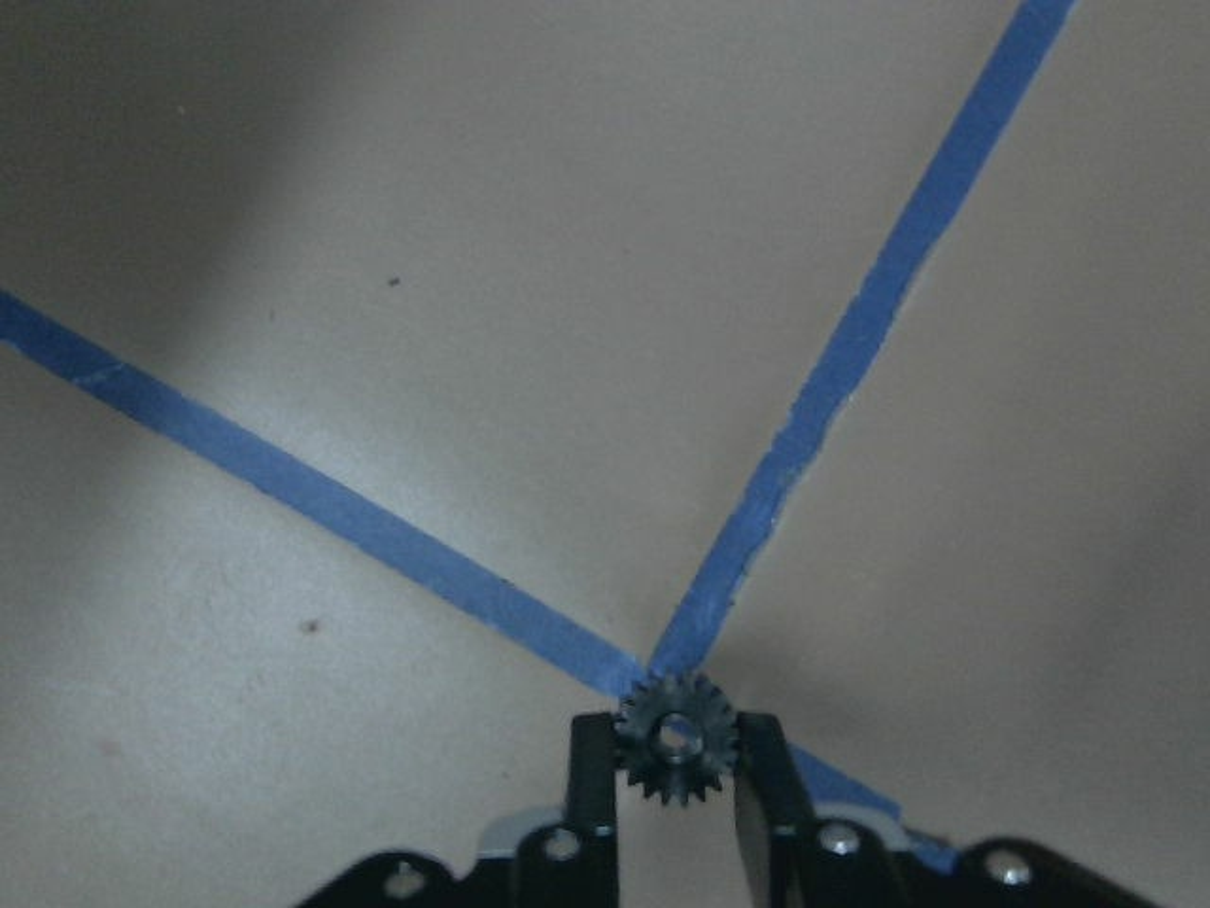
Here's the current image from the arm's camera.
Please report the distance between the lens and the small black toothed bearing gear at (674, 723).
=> 5.9 in
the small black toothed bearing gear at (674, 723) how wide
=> 0.8 in
